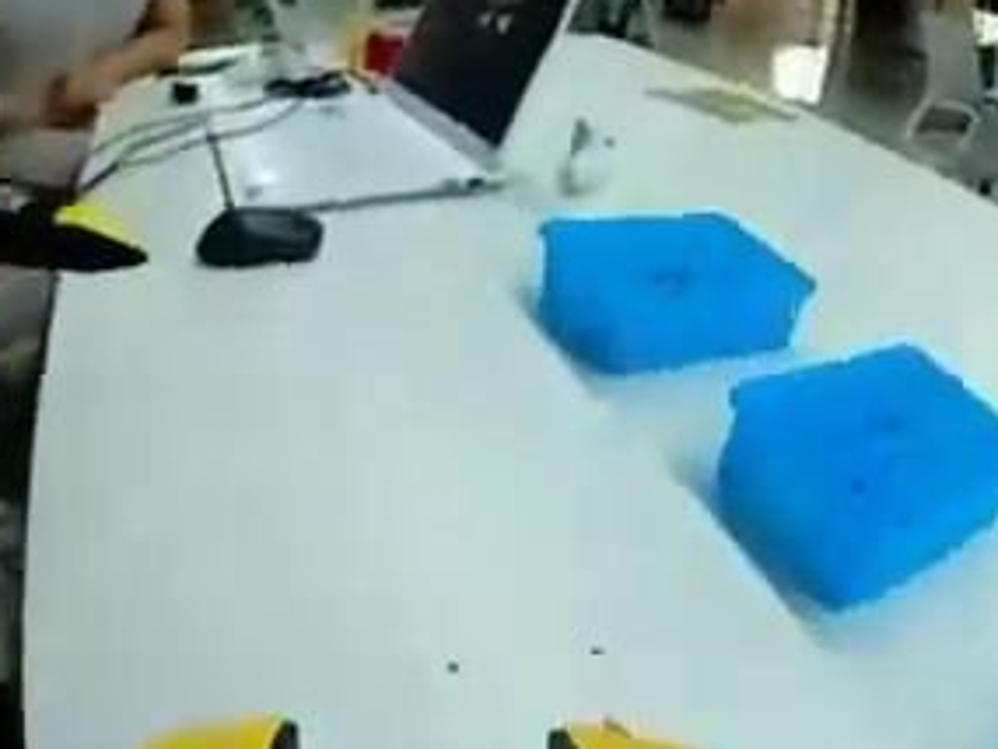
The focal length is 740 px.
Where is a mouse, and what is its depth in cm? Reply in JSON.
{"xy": [250, 236], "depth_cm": 53.8}
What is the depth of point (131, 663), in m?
0.268
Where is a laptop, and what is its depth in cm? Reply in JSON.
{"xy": [421, 131], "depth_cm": 80.2}
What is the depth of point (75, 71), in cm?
101.4
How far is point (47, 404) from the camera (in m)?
0.404
